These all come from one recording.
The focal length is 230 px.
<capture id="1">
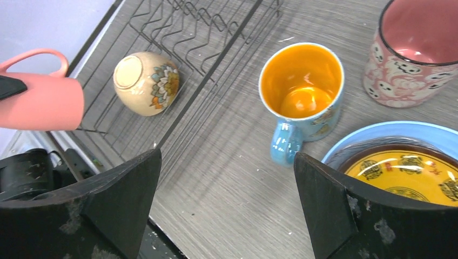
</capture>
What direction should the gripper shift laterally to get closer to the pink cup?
right

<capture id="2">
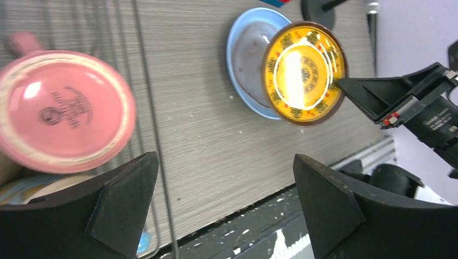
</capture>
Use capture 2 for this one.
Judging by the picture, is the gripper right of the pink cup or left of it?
right

